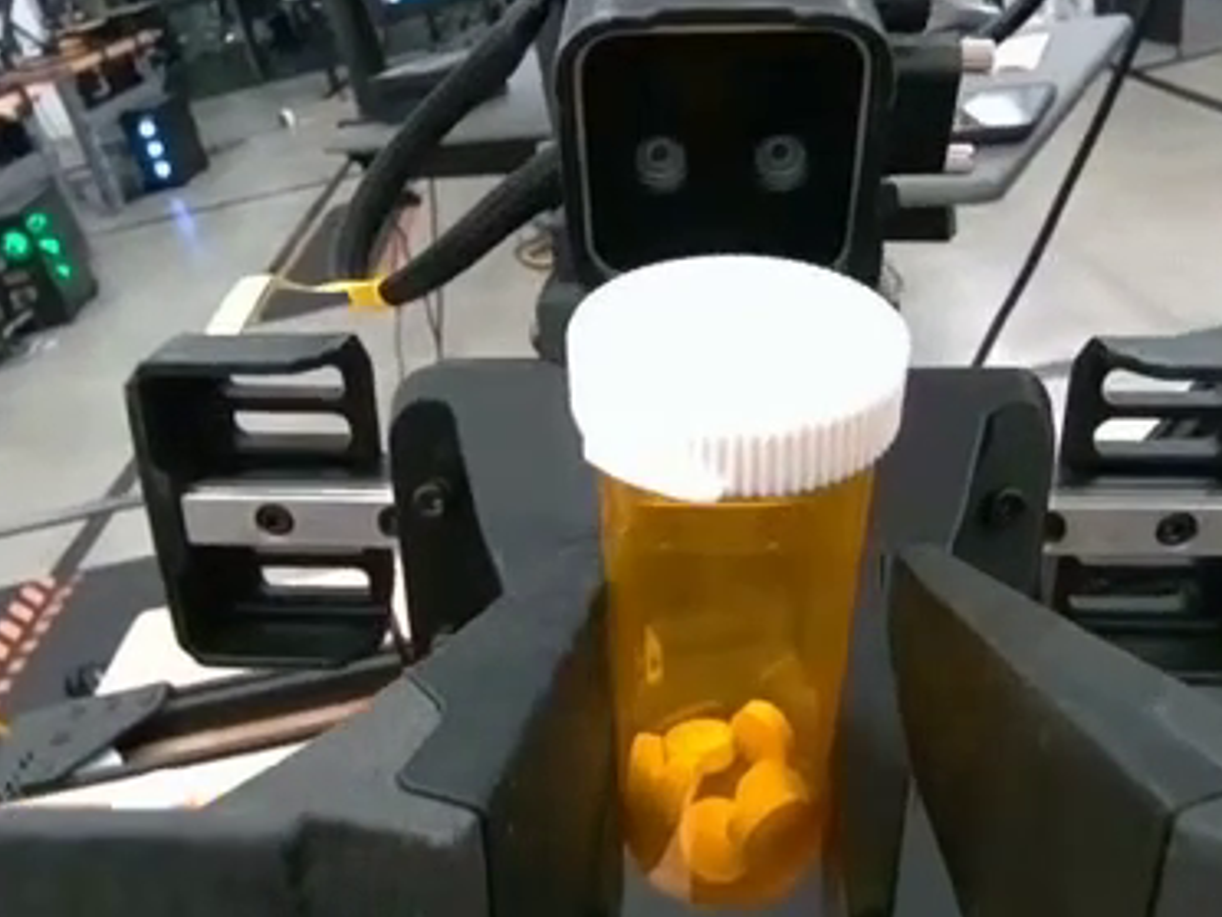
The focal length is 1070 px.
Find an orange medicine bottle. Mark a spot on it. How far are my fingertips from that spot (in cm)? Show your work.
Where the fingertips would meet: at (744, 607), depth ≈ 11.0 cm
Orange medicine bottle: at (737, 356), depth ≈ 8.2 cm
Forward = object depth - fingertip depth = 8.2 - 11.0 = -2.8 cm
Right of the fingertips ≈ -0.3 cm
Down from the fingertips ≈ -2.4 cm
Total distance = √(forward² + right² + down²) = √((-2.8)² + (-0.3)² + (-2.4)²) = 3.7 cm
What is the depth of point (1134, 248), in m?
2.874
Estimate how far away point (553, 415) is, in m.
0.148
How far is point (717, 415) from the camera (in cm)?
7.7
